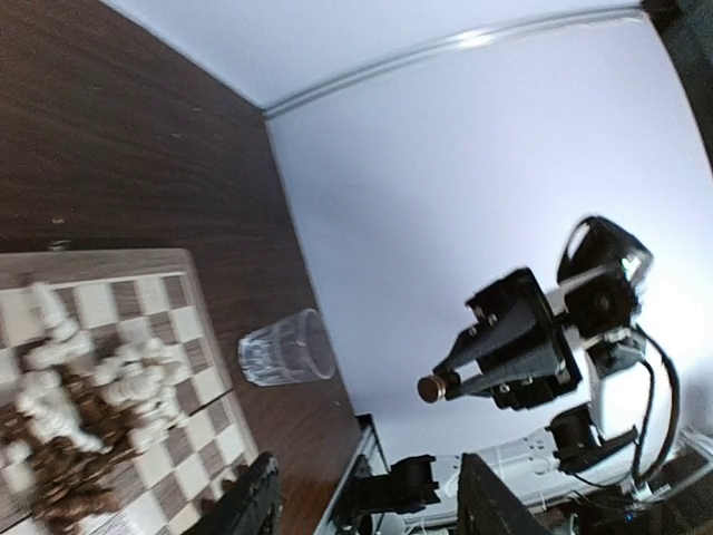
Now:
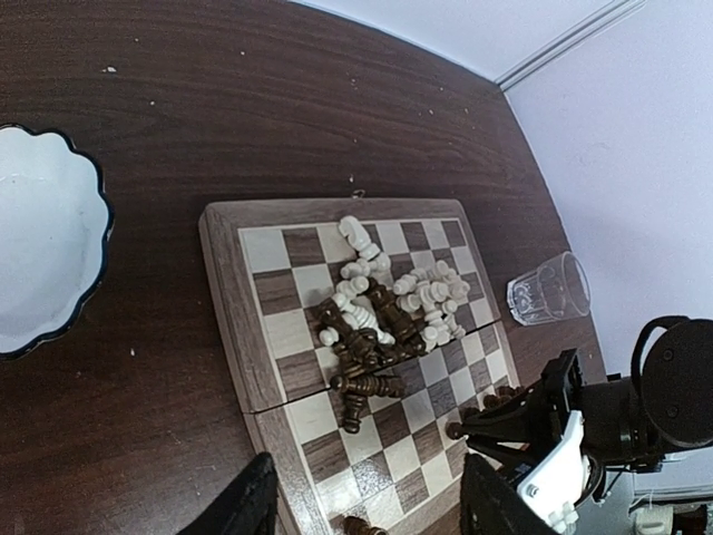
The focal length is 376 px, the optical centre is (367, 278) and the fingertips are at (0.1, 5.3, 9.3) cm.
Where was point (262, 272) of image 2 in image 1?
out of view
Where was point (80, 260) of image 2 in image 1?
out of view
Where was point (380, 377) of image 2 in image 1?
[90, 492]
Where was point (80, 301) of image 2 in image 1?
out of view
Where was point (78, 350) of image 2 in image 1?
out of view
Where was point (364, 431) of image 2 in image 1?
out of view
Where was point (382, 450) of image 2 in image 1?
out of view
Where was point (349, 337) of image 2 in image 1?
[42, 451]
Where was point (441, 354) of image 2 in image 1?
[162, 447]
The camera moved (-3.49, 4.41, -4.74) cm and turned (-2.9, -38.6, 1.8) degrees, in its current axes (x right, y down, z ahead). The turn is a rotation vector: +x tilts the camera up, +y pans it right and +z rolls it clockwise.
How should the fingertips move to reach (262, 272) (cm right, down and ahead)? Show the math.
Same point in image 1: out of view, so can't triangulate
Estimated depth ≈ 24.8 cm
Right of the camera ≈ -7.1 cm
Down from the camera ≈ -0.4 cm
From the fingertips = (right, down, depth) - fingertips = (-7.1, -0.4, 24.8) - (0.1, 5.3, 9.3) = (-7.2, -5.7, 15.5) cm
Between the fingers? no
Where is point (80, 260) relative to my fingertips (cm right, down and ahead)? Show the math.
Same point in image 1: out of view, so can't triangulate
Estimated depth ≈ 18.9 cm
Right of the camera ≈ -18.0 cm
Down from the camera ≈ -1.2 cm
From the fingertips = (right, down, depth) - fingertips = (-18.0, -1.2, 18.9) - (0.1, 5.3, 9.3) = (-18.1, -6.5, 9.6) cm
Between the fingers? no
